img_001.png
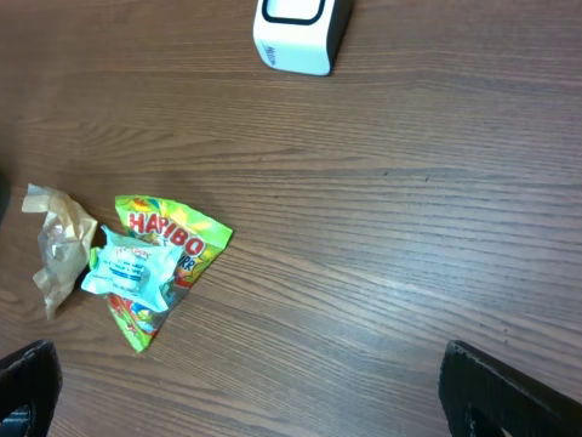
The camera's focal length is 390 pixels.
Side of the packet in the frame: left.
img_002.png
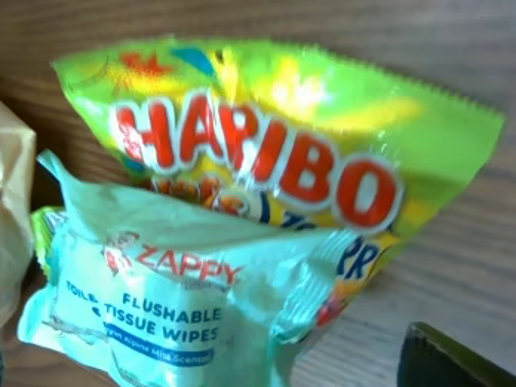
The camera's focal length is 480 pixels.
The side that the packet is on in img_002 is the left.
